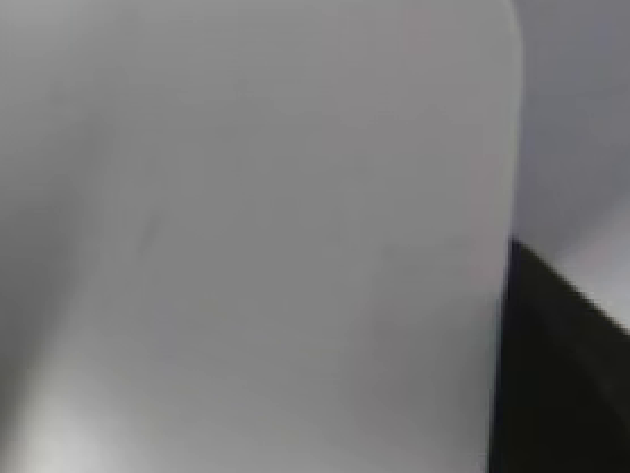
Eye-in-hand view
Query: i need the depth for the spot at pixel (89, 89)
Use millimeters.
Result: The camera is 96 mm from the spot at pixel (89, 89).
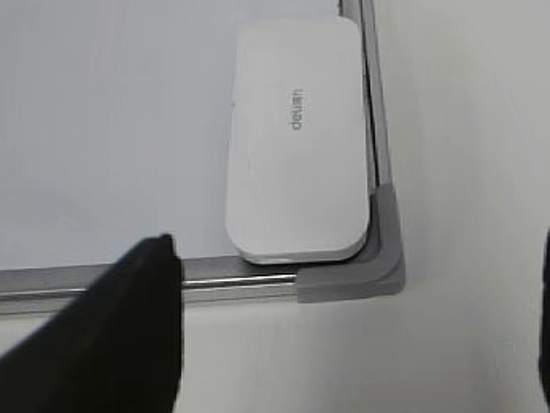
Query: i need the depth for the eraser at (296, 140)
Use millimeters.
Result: The camera is 354 mm from the eraser at (296, 140).
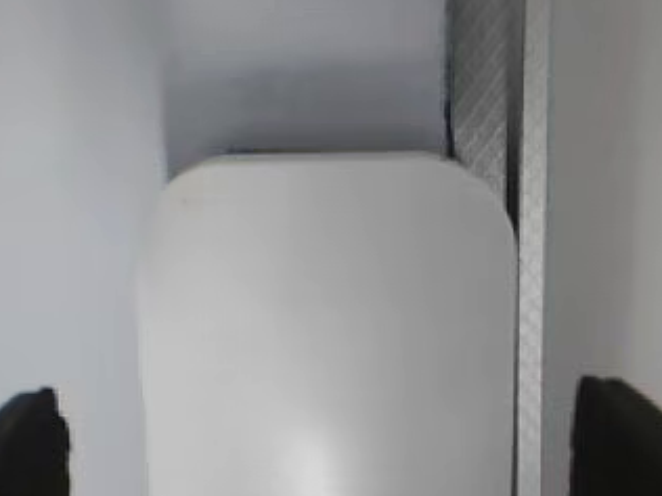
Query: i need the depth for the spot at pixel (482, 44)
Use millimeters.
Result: The camera is 182 mm from the spot at pixel (482, 44).
